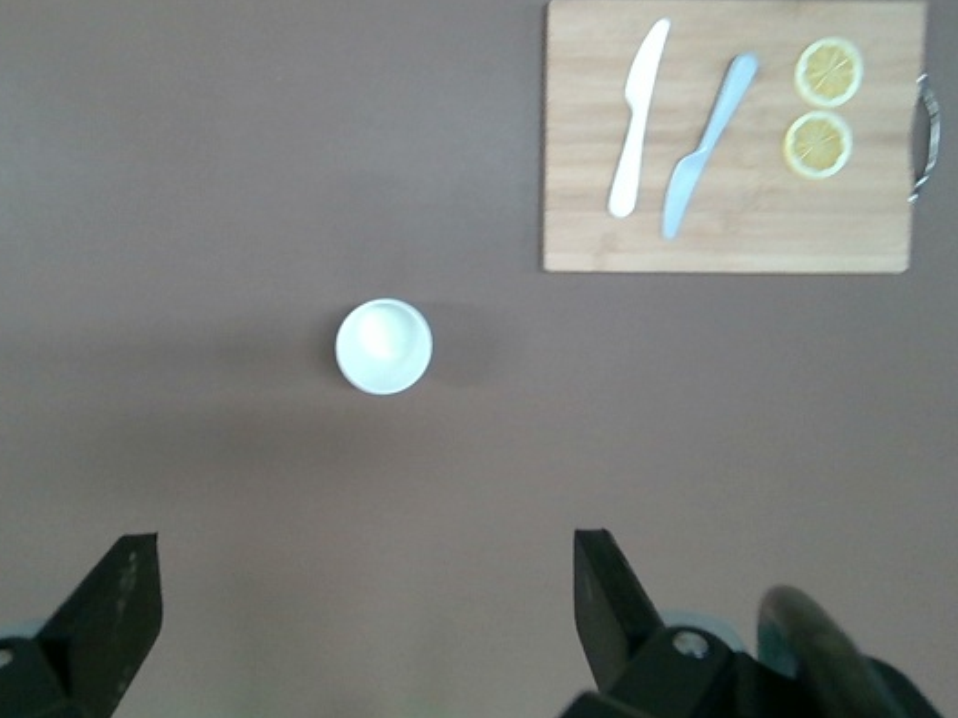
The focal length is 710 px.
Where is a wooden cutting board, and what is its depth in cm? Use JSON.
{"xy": [758, 219], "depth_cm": 63.4}
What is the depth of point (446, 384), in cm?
65.6
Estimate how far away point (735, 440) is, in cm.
66.1
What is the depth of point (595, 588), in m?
0.13
